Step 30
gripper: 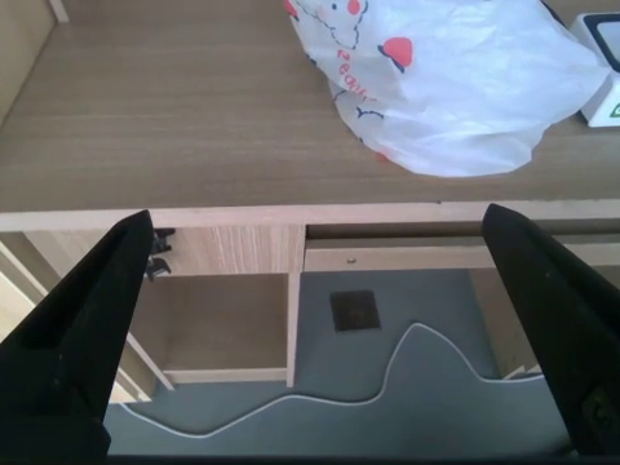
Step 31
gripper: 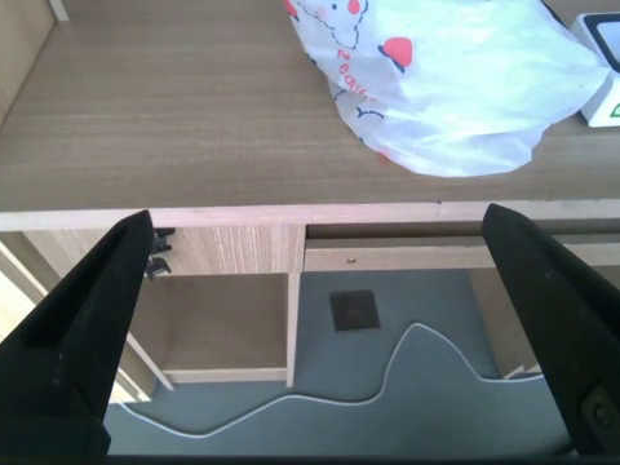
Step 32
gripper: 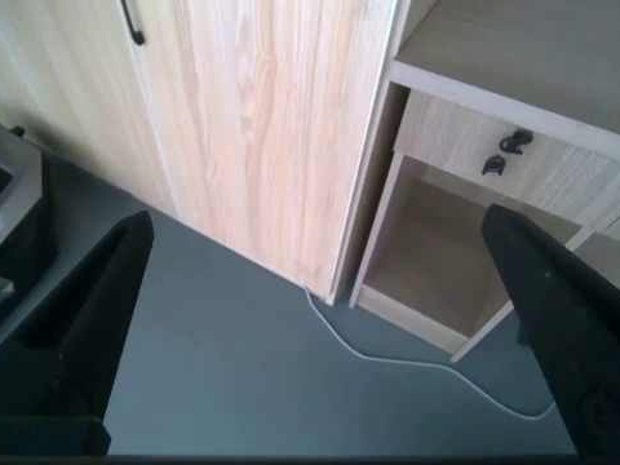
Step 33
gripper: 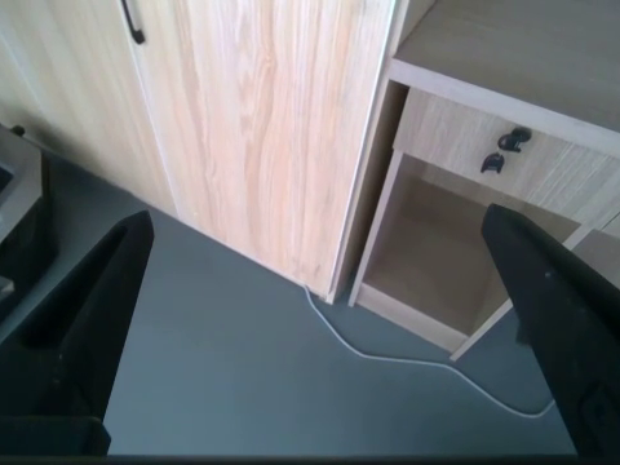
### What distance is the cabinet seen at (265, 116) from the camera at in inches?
26

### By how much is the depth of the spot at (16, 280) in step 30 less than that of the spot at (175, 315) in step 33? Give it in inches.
21

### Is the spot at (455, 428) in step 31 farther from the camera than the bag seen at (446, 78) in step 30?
yes

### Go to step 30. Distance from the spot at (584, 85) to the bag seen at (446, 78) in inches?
5

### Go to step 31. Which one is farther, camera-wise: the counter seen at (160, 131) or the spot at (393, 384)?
spot at (393, 384)

